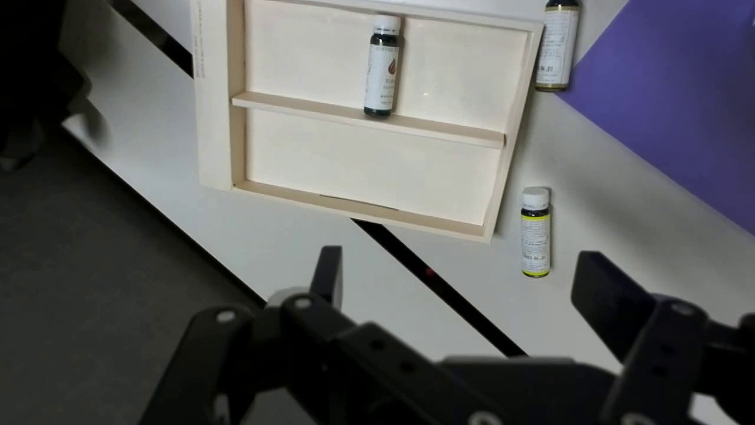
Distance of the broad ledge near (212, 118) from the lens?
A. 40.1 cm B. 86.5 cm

A

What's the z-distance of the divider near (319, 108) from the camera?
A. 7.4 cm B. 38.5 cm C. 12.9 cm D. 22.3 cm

B

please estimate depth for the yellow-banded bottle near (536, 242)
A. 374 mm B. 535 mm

A

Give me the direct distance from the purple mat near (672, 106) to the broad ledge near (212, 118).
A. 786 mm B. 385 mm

B

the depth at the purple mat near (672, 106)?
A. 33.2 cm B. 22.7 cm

A

